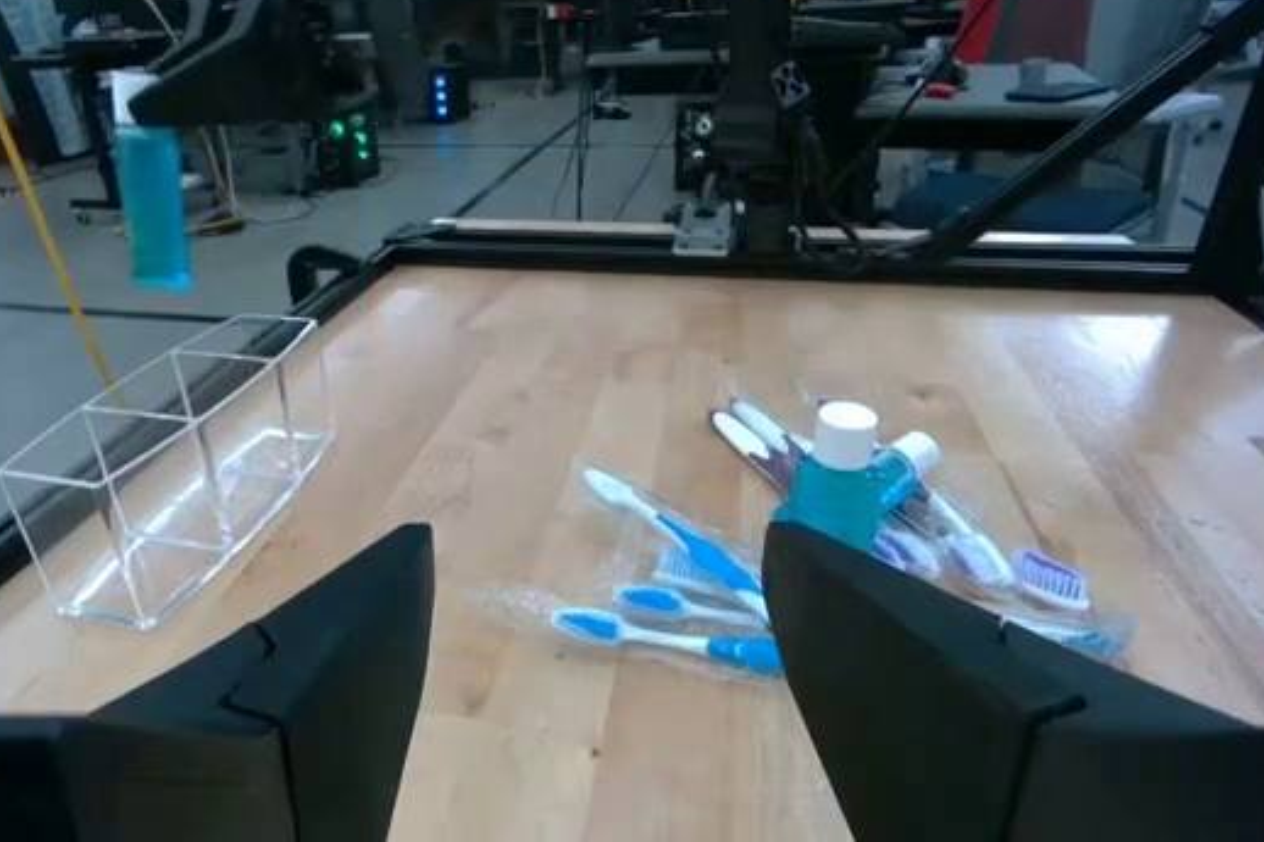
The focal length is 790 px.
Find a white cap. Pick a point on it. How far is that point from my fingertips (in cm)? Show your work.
Where the fingertips would meet: pixel (594, 549), depth ≈ 11.0 cm
White cap: pixel (847, 423), depth ≈ 31.2 cm
Forward = object depth - fingertip depth = 31.2 - 11.0 = 20.2 cm
Right of the fingertips ≈ 11.9 cm
Down from the fingertips ≈ -1.4 cm
Distance = √(forward² + right² + down²) = √(20.2² + 11.9² + (-1.4)²) = 23.5 cm
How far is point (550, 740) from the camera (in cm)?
29.4
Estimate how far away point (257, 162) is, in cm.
485.7
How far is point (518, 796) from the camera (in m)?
0.274
